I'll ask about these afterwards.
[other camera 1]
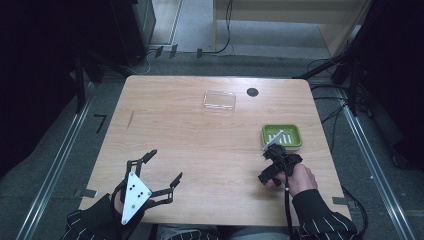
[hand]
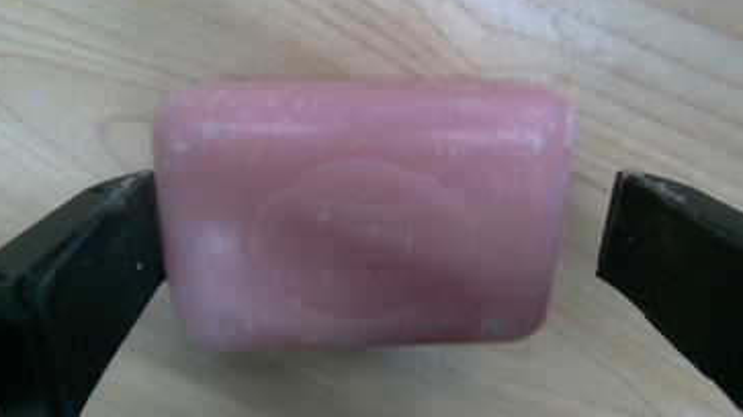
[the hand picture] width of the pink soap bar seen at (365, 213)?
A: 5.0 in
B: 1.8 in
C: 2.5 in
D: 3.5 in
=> B
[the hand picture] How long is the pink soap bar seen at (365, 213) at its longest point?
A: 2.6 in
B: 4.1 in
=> A
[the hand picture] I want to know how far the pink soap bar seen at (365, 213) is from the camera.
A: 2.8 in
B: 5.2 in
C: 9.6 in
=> A
